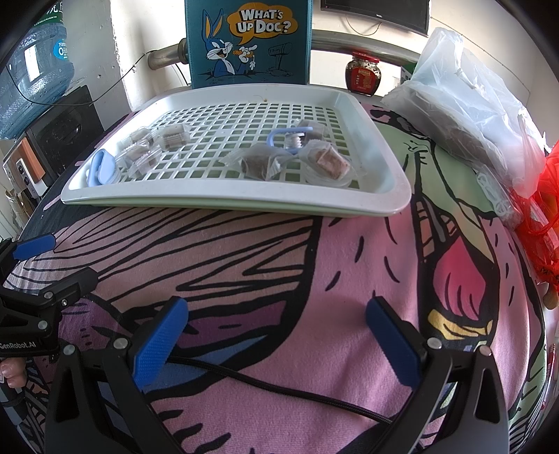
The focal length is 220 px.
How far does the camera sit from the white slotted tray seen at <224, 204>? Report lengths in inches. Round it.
It's about 5 inches away.

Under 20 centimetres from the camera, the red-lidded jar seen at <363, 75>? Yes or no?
No

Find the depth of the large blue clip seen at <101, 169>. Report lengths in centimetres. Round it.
It's about 15 centimetres away.

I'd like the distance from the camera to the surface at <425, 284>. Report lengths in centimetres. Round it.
It's about 12 centimetres away.

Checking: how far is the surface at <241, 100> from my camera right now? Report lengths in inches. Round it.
It's about 11 inches away.

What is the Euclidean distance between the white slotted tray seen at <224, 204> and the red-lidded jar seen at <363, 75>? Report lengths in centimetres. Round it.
45 centimetres

